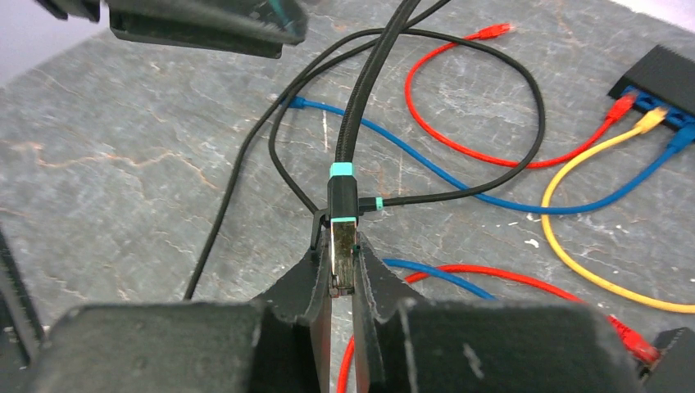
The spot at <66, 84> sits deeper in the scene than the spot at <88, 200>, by 4 in.
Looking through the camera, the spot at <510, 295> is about 11 in away.
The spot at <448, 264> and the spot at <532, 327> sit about 11 in from each other.
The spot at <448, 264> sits 12 in from the camera.
